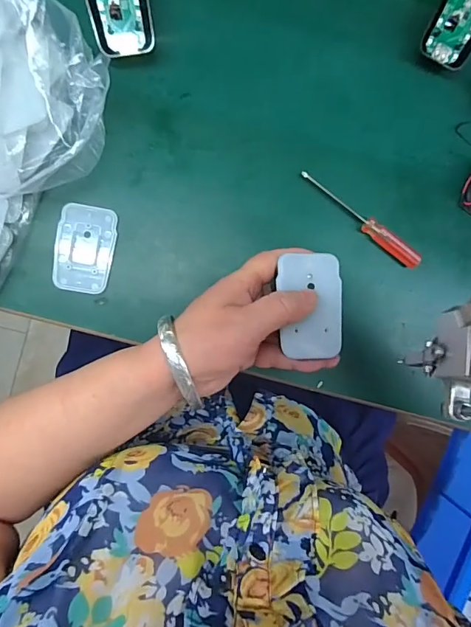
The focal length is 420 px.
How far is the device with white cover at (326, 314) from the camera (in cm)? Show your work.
Edges: (310, 252), (309, 360)
Actual size parallel to the image plane ≈ 7.2 cm
Size in the image = √((310 - 309)² + (360 - 252)²) = 108 px
Distance = focal length × actual size / size in the image = 420 × 7.2 / 108 = 28.0 cm
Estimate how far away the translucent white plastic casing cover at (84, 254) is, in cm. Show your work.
Edges: (91, 206), (77, 292)
Actual size parallel to the image plane ≈ 7.2 cm
Size in the image = √((91 - 77)² + (292 - 206)²) = 87 px
Distance = focal length × actual size / size in the image = 420 × 7.2 / 87 = 34.8 cm
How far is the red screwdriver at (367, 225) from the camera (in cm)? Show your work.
Edges: (301, 172), (418, 266)
Actual size parallel to the image plane ≈ 12.9 cm
Size in the image = √((418 - 301)² + (266 - 172)²) = 150 px
Distance = focal length × actual size / size in the image = 420 × 12.9 / 150 = 36.1 cm
